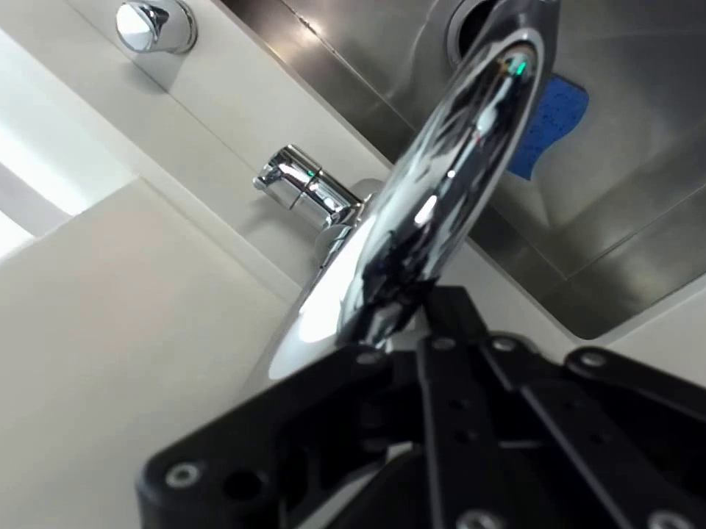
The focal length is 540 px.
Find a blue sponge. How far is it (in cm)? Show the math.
Location: (562, 105)
Opposite edges: (528, 179), (573, 83)
Span in the image = √((573 − 528)² + (179 − 83)²) = 106 px
True span ≈ 11.4 cm
Distance = focal length × true span / span in the image = 540 × 11.4 / 106 = 58.1 cm
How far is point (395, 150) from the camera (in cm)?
66.5
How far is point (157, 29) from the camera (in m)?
0.453
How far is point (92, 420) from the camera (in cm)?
31.3
